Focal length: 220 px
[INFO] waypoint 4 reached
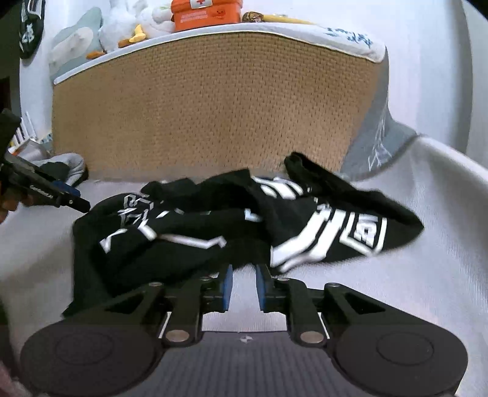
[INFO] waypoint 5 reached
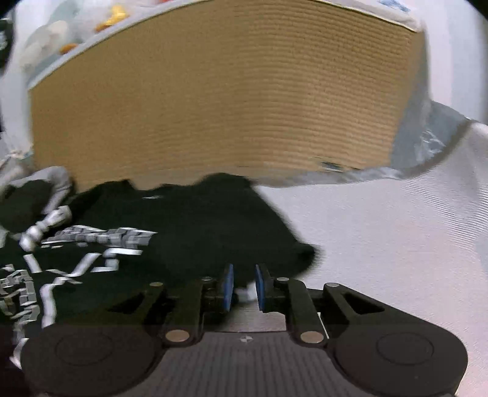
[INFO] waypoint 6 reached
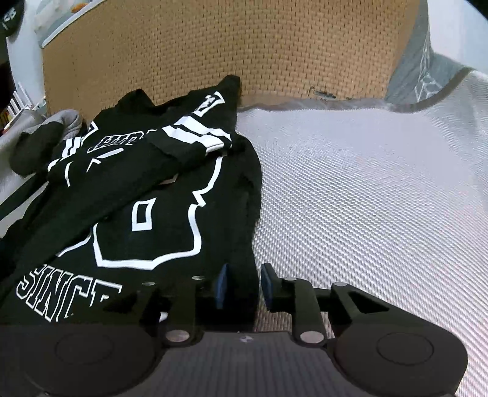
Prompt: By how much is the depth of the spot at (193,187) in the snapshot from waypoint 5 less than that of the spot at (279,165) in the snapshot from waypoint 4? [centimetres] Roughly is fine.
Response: 14

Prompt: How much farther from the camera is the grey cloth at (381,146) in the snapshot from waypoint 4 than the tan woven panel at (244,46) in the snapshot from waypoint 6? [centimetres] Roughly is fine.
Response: 15

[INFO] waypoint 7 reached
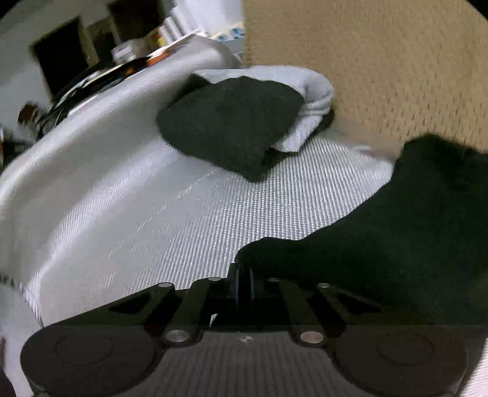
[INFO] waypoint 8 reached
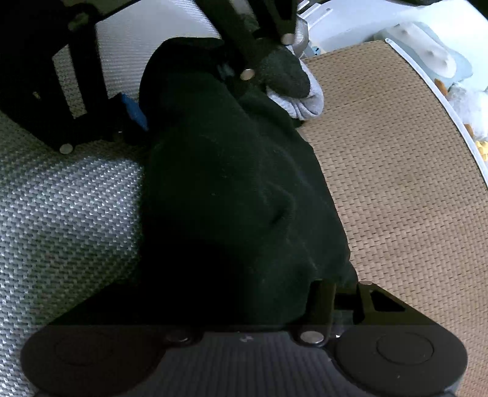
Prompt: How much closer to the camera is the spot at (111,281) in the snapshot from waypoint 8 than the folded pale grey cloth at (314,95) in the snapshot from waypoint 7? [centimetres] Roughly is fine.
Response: 17

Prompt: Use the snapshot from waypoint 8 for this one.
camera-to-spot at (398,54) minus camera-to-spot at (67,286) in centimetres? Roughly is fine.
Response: 31

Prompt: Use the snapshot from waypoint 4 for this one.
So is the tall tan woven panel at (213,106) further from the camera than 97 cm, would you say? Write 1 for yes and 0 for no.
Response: 0

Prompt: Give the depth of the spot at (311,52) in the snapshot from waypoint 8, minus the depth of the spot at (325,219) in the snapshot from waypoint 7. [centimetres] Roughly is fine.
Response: 25

